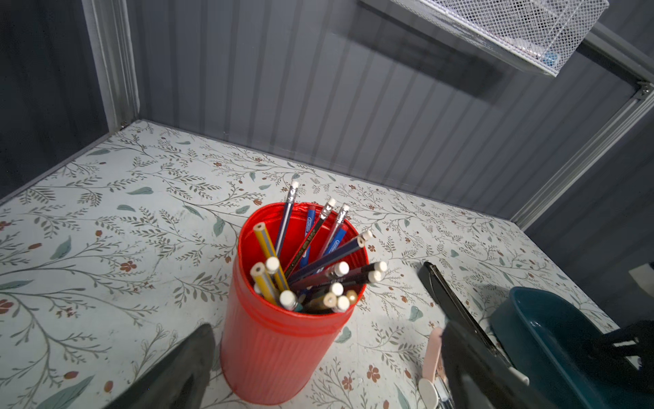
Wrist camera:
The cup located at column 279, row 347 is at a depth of 14.9 centimetres.
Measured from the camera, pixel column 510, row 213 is 81.5 centimetres away.
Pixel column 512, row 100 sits 58.3 centimetres from the camera.
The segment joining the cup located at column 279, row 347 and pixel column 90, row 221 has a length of 31.5 centimetres.
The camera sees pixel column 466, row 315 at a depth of 35.6 centimetres.
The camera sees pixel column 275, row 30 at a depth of 46.7 centimetres.
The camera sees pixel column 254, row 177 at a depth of 48.3 centimetres.
